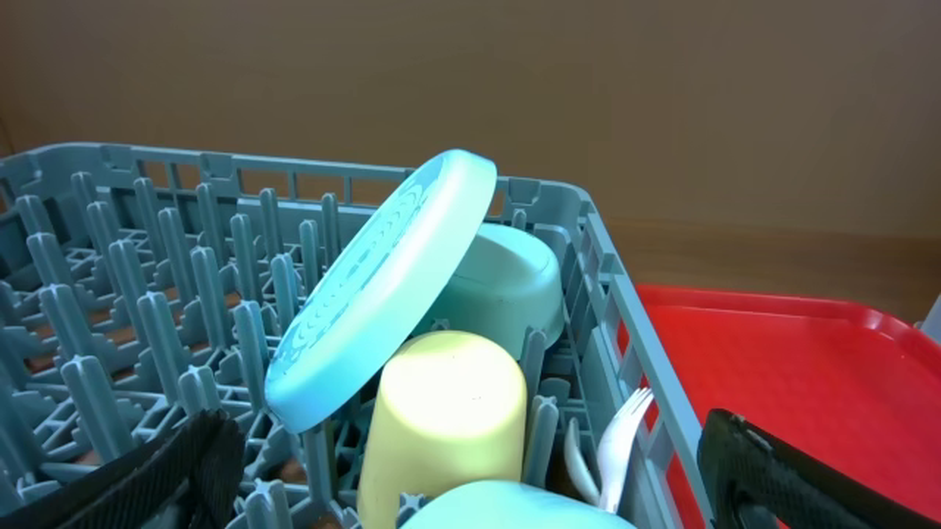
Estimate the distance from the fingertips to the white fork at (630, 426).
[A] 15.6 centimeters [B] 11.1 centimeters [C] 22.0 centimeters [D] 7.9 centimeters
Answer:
A
